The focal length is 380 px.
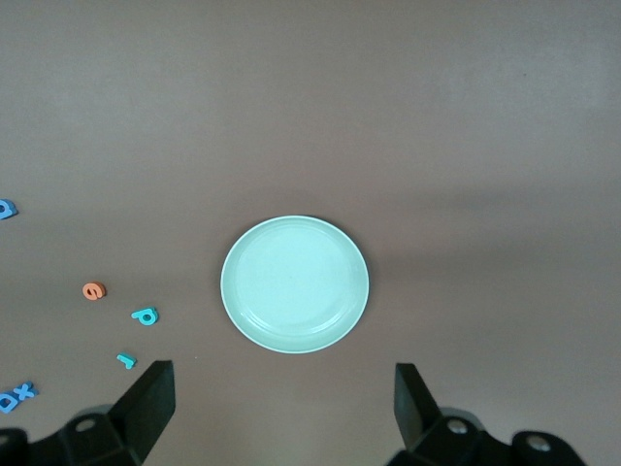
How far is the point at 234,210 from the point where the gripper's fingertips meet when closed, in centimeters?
36.2

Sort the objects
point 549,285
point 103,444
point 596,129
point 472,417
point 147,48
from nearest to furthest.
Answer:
point 103,444 < point 147,48 < point 596,129 < point 549,285 < point 472,417

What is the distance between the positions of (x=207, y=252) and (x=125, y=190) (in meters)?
0.133

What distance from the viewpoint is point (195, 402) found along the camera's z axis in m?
0.578

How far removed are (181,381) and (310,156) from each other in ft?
1.269

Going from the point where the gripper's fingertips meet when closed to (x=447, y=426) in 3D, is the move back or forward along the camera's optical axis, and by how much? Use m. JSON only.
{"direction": "back", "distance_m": 0.059}

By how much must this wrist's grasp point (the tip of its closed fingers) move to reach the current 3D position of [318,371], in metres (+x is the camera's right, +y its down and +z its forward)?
(0.020, 0.146, 0.402)

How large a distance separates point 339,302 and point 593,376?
41.5 centimetres

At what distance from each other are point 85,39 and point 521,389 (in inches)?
30.45

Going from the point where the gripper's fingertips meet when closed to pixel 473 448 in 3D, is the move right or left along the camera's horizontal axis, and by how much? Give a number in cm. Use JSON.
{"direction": "right", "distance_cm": 5.2}

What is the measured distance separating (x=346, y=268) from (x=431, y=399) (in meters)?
0.395

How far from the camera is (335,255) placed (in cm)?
51.3

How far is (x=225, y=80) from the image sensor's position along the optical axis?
459 mm

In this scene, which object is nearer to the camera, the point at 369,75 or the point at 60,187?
the point at 369,75

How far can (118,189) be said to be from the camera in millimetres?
492

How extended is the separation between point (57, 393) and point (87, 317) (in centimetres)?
14.4

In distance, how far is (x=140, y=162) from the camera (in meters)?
0.483

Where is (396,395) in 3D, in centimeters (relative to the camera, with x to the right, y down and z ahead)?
(3.2, 6.3, 14.6)

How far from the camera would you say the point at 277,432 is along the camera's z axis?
594 millimetres

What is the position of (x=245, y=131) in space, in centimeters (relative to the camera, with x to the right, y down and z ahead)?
(-8.5, -13.0, 47.5)

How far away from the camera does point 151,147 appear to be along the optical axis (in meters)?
0.478

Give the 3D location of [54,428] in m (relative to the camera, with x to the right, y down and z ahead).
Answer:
(-0.407, 0.306, 0.586)

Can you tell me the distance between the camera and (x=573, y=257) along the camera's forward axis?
1.717 feet

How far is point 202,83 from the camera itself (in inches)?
18.08

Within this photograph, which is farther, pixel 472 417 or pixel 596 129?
pixel 472 417

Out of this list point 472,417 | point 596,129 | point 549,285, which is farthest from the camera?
point 472,417
